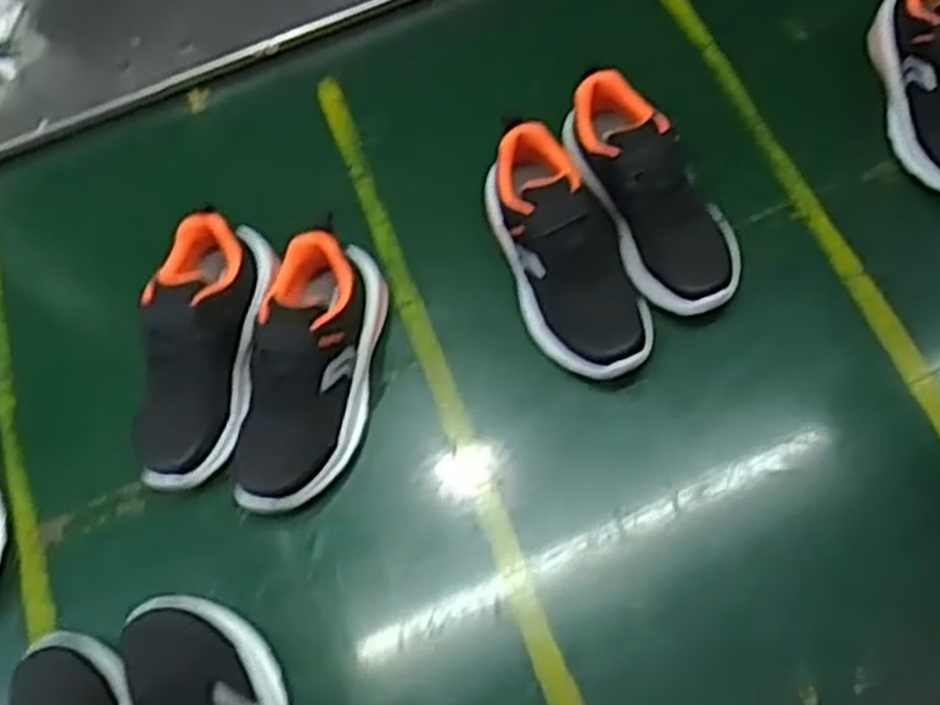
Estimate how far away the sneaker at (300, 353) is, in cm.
71.9
